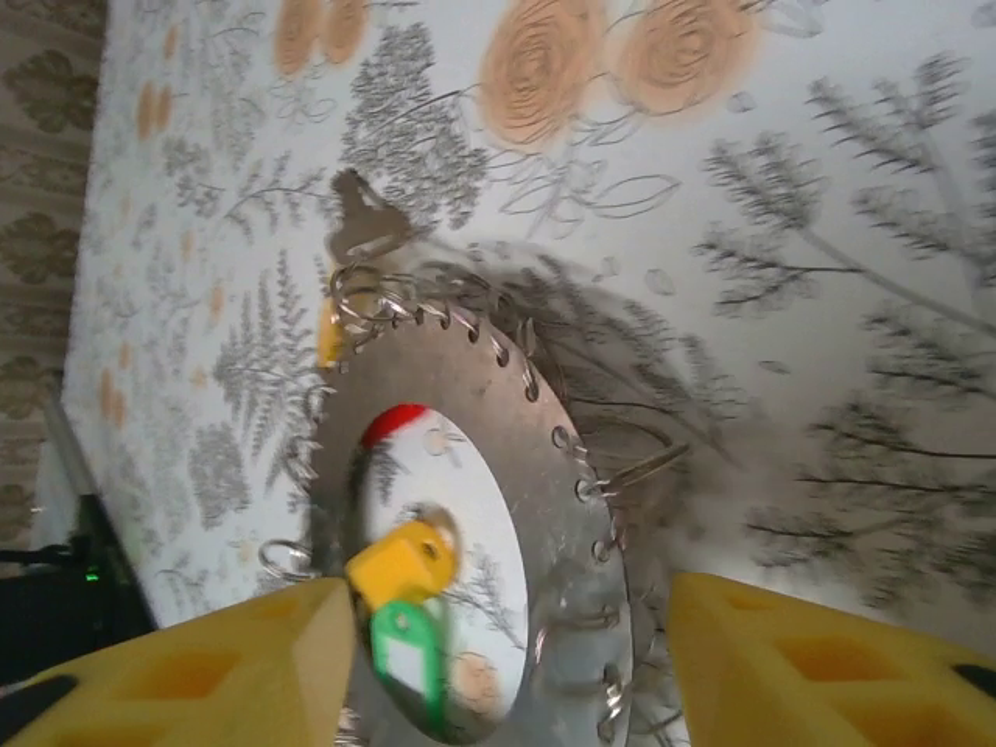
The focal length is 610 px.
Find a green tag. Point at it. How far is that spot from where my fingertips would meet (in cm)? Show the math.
Where the fingertips would meet: at (510, 604), depth ≈ 9.3 cm
Green tag: at (406, 641), depth ≈ 17.2 cm
Ahead = object depth − fingertip depth = 17.2 − 9.3 = 7.9 cm
Right of the fingertips ≈ -2.8 cm
Down from the fingertips ≈ 4.1 cm
Distance = √(ahead² + right² + down²) = √(7.9² + (-2.8)² + 4.1²) = 9.3 cm
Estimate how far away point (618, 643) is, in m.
0.113
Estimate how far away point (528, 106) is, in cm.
15.5
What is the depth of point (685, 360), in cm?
12.2
